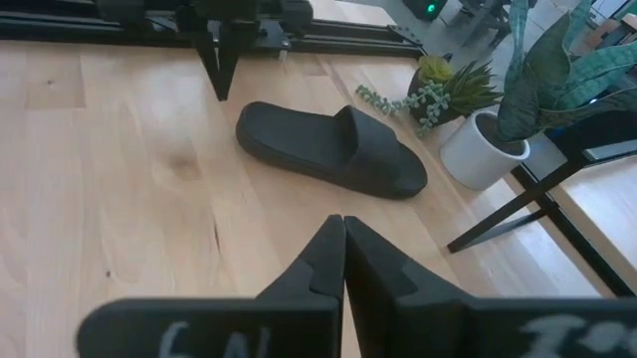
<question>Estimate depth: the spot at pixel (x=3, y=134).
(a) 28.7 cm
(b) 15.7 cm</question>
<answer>a</answer>
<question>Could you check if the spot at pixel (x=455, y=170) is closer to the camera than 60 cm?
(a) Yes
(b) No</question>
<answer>a</answer>
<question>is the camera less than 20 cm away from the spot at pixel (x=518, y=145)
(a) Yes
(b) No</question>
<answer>b</answer>
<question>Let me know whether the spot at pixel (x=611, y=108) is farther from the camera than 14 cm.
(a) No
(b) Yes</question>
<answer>b</answer>
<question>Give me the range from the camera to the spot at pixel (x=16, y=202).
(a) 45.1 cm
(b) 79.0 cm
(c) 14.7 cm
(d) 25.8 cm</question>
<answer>d</answer>
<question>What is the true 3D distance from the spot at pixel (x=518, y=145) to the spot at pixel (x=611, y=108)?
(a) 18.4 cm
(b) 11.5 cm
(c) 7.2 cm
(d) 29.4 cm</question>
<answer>b</answer>
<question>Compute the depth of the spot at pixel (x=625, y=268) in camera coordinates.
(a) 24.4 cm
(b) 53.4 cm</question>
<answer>a</answer>
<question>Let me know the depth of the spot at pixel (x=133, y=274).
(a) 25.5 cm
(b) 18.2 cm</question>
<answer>a</answer>
